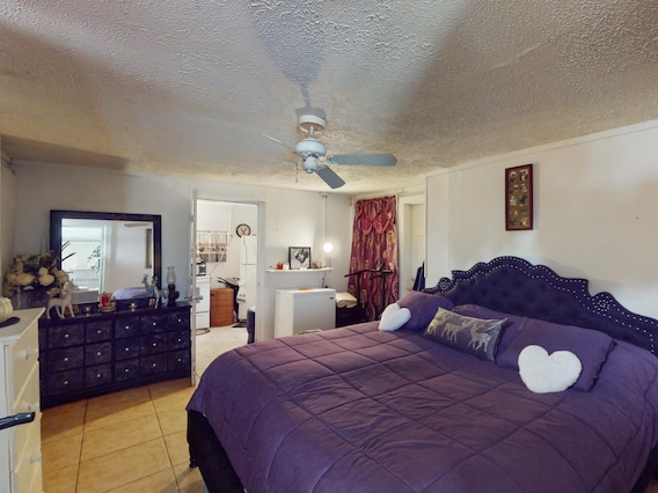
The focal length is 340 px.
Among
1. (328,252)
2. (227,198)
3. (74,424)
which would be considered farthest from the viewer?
(328,252)

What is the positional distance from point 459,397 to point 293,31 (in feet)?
6.07

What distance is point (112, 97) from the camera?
1.85 m

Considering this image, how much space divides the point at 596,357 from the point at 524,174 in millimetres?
1555

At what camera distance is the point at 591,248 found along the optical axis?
2.48 meters

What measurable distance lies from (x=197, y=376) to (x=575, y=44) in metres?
4.13

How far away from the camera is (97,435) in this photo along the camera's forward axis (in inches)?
103

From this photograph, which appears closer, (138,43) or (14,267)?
(138,43)

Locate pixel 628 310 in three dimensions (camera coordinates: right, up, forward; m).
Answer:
(2.02, -0.43, 2.27)

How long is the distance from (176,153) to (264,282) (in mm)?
2289

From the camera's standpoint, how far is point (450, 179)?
11.6 ft

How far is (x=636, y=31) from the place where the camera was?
129cm

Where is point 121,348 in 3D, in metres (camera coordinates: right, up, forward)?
(-2.08, -1.02, 3.34)

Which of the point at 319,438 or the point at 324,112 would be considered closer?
the point at 319,438

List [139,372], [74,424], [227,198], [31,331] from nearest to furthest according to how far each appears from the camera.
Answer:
[31,331] < [74,424] < [139,372] < [227,198]

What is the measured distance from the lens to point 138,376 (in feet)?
11.2

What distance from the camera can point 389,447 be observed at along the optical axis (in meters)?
1.30

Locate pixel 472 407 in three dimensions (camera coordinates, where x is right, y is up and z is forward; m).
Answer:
(0.69, -0.78, 1.63)

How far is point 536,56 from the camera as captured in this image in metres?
1.44

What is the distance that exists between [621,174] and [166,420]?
4.00 m

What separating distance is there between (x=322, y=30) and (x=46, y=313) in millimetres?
3537

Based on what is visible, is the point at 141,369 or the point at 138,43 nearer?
the point at 138,43

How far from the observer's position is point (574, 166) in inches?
102
